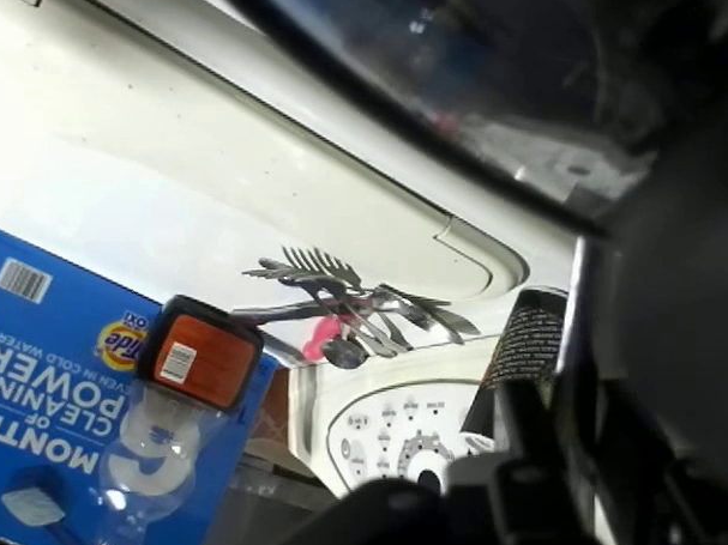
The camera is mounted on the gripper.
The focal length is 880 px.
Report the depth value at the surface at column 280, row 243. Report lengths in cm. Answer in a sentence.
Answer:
From the viewpoint of this photo, the surface at column 280, row 243 is 56.5 cm away.
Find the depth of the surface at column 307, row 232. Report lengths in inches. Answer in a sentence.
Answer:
The z-distance from the camera to the surface at column 307, row 232 is 19.8 in.
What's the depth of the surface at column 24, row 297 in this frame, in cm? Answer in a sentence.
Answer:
Seen from the camera, the surface at column 24, row 297 lies at a depth of 80.8 cm.
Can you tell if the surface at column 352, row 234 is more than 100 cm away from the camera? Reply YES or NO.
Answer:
NO
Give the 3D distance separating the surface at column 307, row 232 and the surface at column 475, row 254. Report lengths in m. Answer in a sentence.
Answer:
The distance from the surface at column 307, row 232 to the surface at column 475, row 254 is 0.104 m.
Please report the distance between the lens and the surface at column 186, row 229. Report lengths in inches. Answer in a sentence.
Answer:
Measured from the camera, the surface at column 186, row 229 is 23.9 in away.
